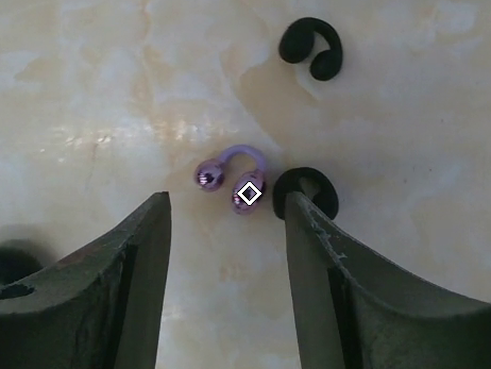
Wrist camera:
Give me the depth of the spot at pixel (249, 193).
around 18.2 cm
